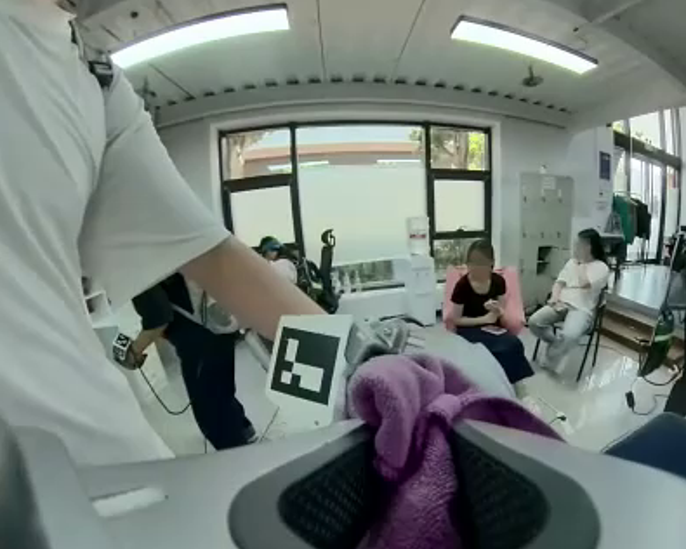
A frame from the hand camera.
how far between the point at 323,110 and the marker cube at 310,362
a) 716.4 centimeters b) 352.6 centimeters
b
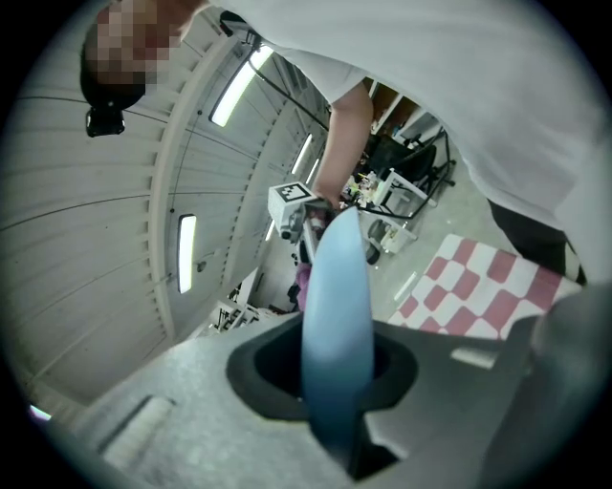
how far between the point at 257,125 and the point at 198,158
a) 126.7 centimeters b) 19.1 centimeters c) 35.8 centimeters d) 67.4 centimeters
a
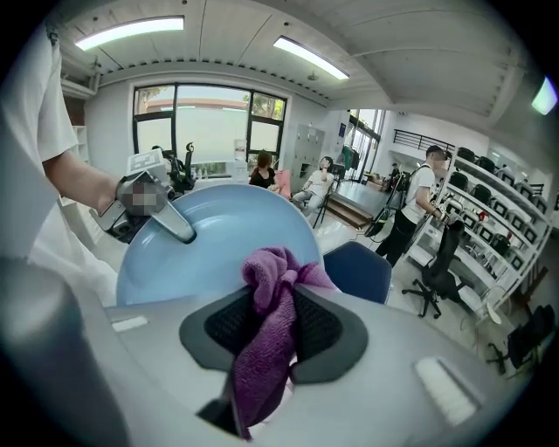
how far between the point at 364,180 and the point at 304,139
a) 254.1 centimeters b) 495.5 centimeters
b
